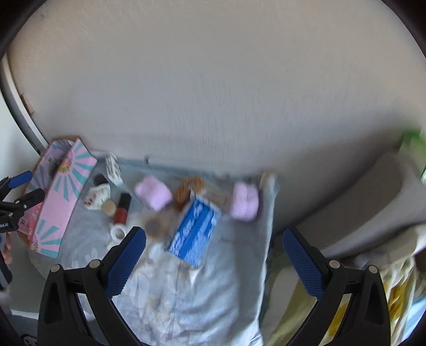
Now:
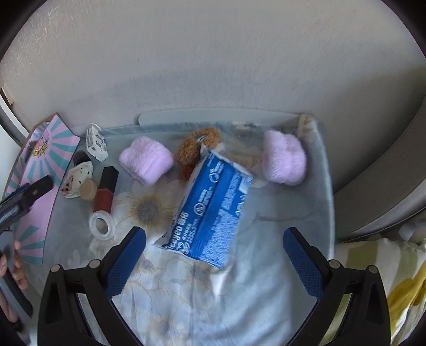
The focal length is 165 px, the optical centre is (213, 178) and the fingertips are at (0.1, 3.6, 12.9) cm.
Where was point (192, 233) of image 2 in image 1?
[181, 244]
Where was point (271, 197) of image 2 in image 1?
[232, 227]
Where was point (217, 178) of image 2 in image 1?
[198, 215]
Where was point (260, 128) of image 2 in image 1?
[233, 178]
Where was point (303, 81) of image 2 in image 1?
[267, 148]
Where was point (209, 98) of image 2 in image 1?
[200, 154]
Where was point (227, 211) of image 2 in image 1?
[202, 233]
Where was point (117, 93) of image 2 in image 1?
[134, 138]
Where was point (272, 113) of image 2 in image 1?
[243, 167]
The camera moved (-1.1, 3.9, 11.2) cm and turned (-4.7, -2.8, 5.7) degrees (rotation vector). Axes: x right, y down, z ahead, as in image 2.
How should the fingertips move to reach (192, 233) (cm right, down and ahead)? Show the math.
Same point in image 1: (181, 244)
Lens distortion: small
With the camera's turn undone = (181, 244) rotated by (4.7, 2.8, -5.7) degrees = (196, 231)
Disparity in x = 196 - 192 = 4 px, too small to triangulate
Depth: about 14.2 cm
Right of the camera: about -1.9 cm
Down from the camera: about 4.9 cm
From the fingertips = (right, down, depth) - fingertips = (-1.9, 4.9, 14.2) - (0.1, 3.6, 12.9) = (-2.0, 1.3, 1.3) cm
Would the fingertips close on that exact spot? maybe
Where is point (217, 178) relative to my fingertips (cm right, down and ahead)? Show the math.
Same point in image 1: (198, 215)
Lens distortion: small
With the camera's turn undone = (198, 215) rotated by (4.7, 2.8, -5.7) degrees = (209, 202)
Disparity in y = 202 - 178 = 24 px
Pixels from centre = 202 - 178 = 24 px
Depth = (focal length * move down - pixels from centre * move ahead) / disparity = (165 * 3.9 - 24 * 11.2) / 24 = (643.5 - 268.8) / 24 = 374.7 / 24 = 15.6 cm
Right of the camera = (x - centre x) * depth / focal length = (217 - 213) * 15.6 / 165 = 0.4 cm
Down from the camera = (y - centre y) * depth / focal length = (178 - 178) * 15.6 / 165 = 0.0 cm
From the fingertips = (right, down, depth) - fingertips = (0.4, 0.0, 15.6) - (0.1, 3.6, 12.9) = (0.3, -3.6, 2.7) cm
Would the fingertips close on that exact spot? no
